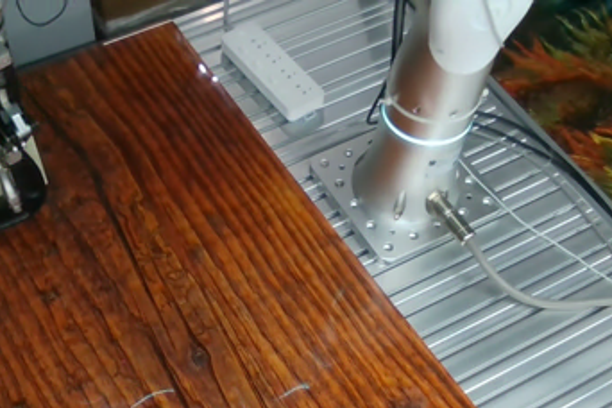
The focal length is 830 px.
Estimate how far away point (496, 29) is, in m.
0.94
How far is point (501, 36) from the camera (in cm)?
95.8
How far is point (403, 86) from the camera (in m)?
1.05
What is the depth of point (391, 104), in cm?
109.9
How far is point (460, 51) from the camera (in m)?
0.96
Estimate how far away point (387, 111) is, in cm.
111.7
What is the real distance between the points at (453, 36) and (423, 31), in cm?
4.6
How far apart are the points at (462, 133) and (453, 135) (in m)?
0.02
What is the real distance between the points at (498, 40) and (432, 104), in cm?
11.4
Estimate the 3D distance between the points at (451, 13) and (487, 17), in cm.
4.5
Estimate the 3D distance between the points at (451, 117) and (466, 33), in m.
0.14
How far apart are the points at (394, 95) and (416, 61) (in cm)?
7.4
